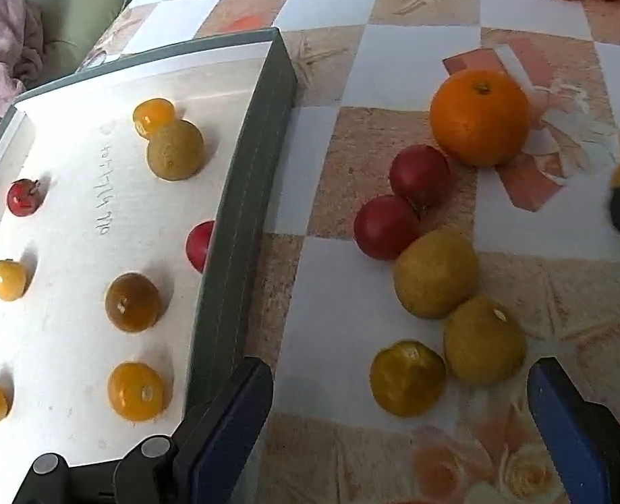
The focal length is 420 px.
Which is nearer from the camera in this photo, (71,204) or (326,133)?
(326,133)

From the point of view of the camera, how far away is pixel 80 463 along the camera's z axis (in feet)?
0.47

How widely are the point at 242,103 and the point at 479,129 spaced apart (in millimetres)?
118

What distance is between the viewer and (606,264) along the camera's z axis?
0.12m

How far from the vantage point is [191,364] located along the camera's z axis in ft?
0.37

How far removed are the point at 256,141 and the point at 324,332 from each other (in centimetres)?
7.5

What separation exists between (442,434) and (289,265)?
0.08 meters

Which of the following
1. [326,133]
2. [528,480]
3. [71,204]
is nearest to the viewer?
[528,480]

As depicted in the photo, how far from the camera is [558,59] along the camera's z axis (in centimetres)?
16.4

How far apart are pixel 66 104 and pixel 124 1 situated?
1.997ft

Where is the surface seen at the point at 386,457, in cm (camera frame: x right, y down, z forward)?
(2.2, 6.6, 12.1)

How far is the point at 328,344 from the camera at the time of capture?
5.57 inches

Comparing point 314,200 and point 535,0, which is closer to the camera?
point 314,200

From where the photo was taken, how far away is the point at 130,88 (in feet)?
0.69

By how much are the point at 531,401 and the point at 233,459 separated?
0.08 metres

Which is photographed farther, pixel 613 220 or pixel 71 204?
pixel 71 204

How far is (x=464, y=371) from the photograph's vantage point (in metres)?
0.11

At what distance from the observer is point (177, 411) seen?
14.2 centimetres

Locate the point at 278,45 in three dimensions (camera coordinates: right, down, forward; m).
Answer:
(-0.017, -0.089, 0.167)

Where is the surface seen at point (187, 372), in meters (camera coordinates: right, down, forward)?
(-0.036, 0.034, 0.112)

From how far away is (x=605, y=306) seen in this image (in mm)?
116

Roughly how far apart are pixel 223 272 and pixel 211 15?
221 millimetres

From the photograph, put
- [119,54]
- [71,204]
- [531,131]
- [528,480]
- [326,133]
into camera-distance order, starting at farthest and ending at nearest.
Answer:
1. [119,54]
2. [71,204]
3. [326,133]
4. [531,131]
5. [528,480]
